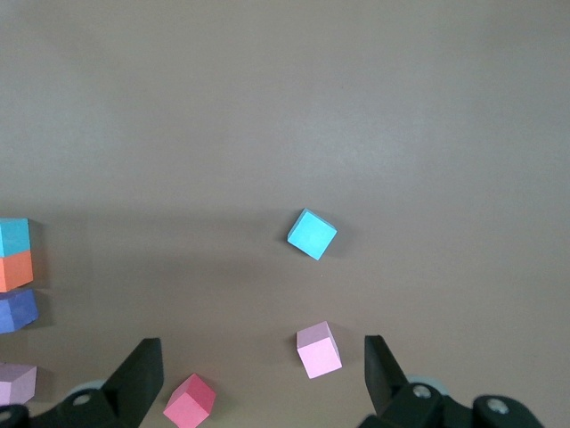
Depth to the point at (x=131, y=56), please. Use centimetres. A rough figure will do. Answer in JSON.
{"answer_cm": 59}
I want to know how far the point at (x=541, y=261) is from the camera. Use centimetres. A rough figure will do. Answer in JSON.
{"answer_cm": 62}
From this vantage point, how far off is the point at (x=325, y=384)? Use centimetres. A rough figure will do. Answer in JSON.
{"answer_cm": 66}
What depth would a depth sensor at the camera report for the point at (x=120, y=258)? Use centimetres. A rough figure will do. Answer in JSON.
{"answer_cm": 63}
